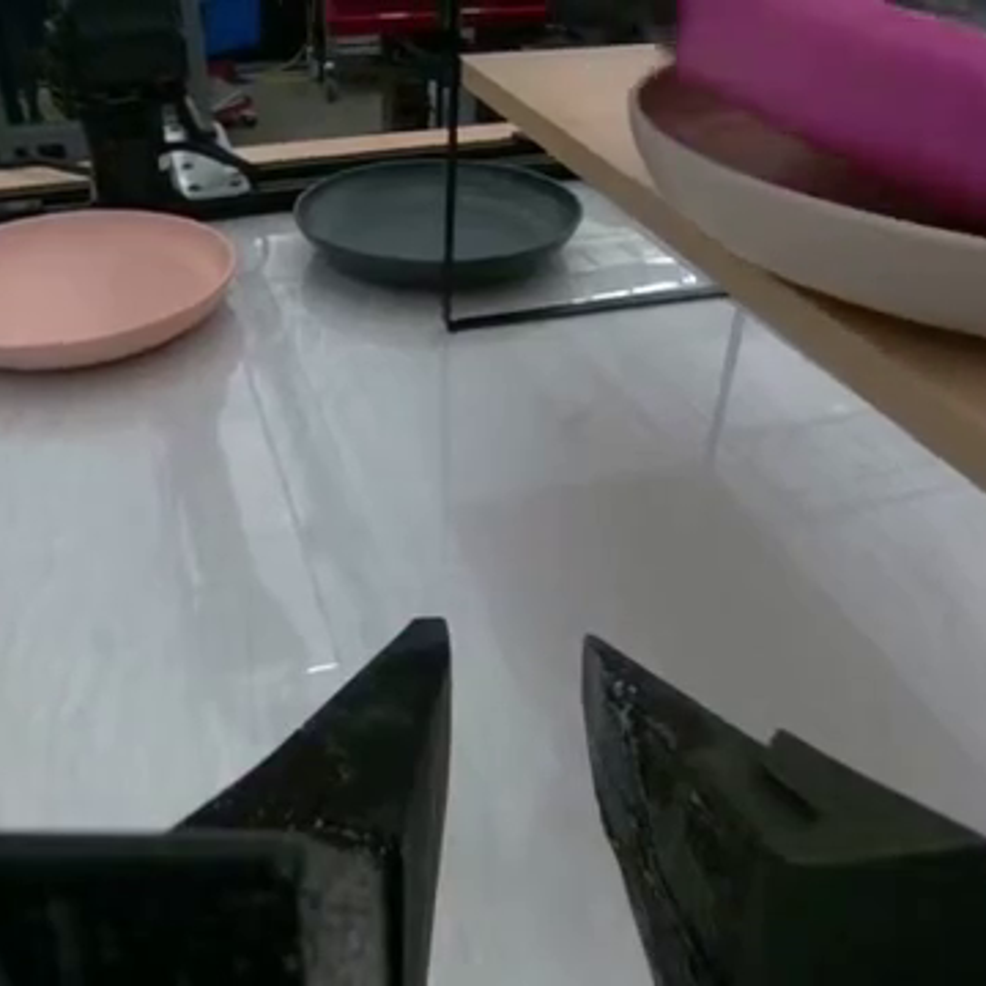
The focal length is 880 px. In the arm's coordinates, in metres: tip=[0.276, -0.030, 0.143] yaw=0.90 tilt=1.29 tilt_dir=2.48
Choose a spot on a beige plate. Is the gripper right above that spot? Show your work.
Beige plate: pixel (907, 261)
Spot straight below the gripper: below the image
Error right in the image ≈ 0.080 m
Error up in the image ≈ 0.079 m
Image right, in the arm's axes = (cos(yaw), sin(yaw)) = (cos(0.90), sin(0.90)) = (0.622, 0.783)
Image up, in the arm's axes = (-sin(yaw), cos(yaw)) = (-0.783, 0.622)
Move = error right * image right + error up * image up = 0.080 * (0.622, 0.783) + 0.079 * (-0.783, 0.622) = (-0.012, 0.112) m
Goal = tip + move = (0.276, -0.030) + (-0.012, 0.112) = (0.264, 0.082) m
Distance to move = sqrt((-0.012)^2 + 0.112^2) = 0.113 m
Lined up (within 0.02 m)? 0.113 >= 0.02, so no
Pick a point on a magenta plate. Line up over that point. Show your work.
Magenta plate: pixel (962, 124)
Spot straight below the gripper: below the image
Error right in the image ≈ 0.097 m
Error up in the image ≈ 0.103 m
Image right, in the arm's axes = (cos(yaw), sin(yaw)) = (cos(0.90), sin(0.90)) = (0.622, 0.783)
Image up, in the arm's axes = (-sin(yaw), cos(yaw)) = (-0.783, 0.622)
Move = error right * image right + error up * image up = 0.097 * (0.622, 0.783) + 0.103 * (-0.783, 0.622) = (-0.020, 0.140) m
Goal = tip + move = (0.276, -0.030) + (-0.020, 0.140) = (0.256, 0.110) m
Distance to move = sqrt((-0.020)^2 + 0.140^2) = 0.141 m
Lined up before moving (within 0.02 m)? 0.141 >= 0.02, so no
